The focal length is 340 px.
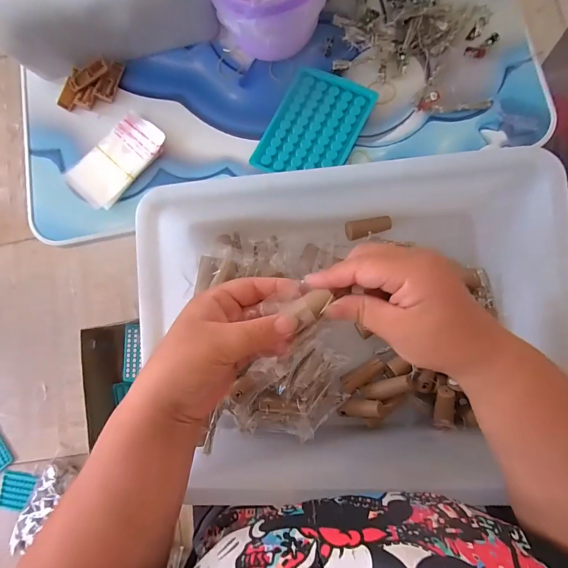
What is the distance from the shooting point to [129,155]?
1.286 feet

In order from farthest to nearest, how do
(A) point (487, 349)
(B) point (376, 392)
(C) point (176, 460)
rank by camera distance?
(B) point (376, 392)
(C) point (176, 460)
(A) point (487, 349)

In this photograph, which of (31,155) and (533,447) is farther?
(31,155)

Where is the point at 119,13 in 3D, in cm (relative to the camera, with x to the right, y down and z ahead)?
(-17.4, -28.7, 36.3)

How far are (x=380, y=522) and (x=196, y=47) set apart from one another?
20.09 inches

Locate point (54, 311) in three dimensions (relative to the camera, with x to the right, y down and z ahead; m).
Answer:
(-0.635, 0.075, 0.945)

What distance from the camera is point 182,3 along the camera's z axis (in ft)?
1.179

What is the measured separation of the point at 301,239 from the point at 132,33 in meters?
0.305

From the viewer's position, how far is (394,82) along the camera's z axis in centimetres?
37.9

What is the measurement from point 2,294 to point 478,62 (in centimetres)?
123.3

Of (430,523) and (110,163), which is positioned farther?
(110,163)

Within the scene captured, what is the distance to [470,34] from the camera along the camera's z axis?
373 millimetres

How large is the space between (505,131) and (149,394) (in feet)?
1.387

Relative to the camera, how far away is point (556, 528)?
21.9 cm

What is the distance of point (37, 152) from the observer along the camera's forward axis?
410 millimetres

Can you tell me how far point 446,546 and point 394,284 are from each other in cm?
15.8

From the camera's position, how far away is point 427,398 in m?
0.371

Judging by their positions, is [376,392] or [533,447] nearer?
[533,447]

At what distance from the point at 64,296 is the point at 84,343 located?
240mm

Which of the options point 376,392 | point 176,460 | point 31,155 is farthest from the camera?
point 31,155

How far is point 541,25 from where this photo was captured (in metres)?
0.940

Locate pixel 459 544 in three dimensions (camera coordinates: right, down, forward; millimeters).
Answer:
(105, 155, 204)

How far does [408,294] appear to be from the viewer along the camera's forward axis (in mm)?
211
